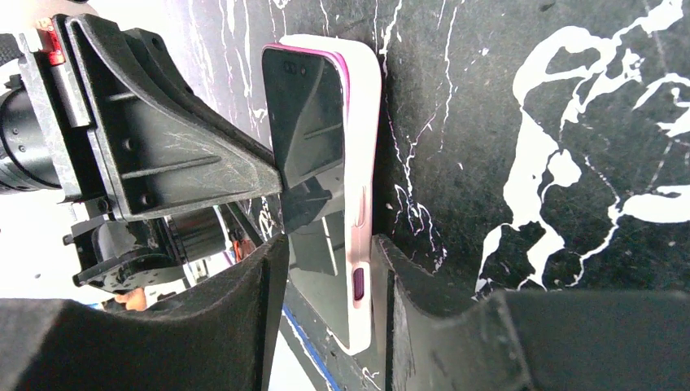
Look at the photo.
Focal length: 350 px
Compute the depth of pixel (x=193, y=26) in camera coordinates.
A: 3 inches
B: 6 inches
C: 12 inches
C
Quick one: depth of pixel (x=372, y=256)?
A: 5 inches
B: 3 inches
A
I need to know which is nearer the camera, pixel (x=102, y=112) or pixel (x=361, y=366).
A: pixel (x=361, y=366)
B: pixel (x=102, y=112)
B
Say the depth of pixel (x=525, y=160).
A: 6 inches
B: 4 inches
B
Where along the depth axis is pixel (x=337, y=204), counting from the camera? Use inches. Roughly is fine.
6 inches
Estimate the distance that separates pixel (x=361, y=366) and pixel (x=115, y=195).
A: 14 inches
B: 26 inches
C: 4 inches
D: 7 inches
D
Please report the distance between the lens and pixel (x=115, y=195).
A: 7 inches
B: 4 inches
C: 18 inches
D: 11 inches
A
